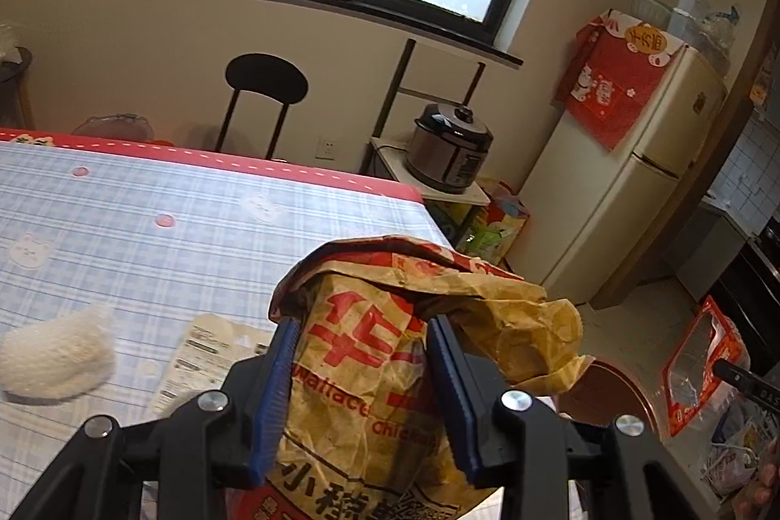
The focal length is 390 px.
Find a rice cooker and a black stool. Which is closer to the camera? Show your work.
Rice cooker: at (449, 144), depth: about 125.1 cm
Black stool: at (269, 75), depth: about 98.1 cm
Compare the depths: 98.1 < 125.1
Answer: black stool
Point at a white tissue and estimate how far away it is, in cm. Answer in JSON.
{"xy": [58, 359], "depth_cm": 23.5}
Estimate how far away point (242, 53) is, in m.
1.20
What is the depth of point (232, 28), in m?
1.13
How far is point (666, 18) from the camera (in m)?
1.03
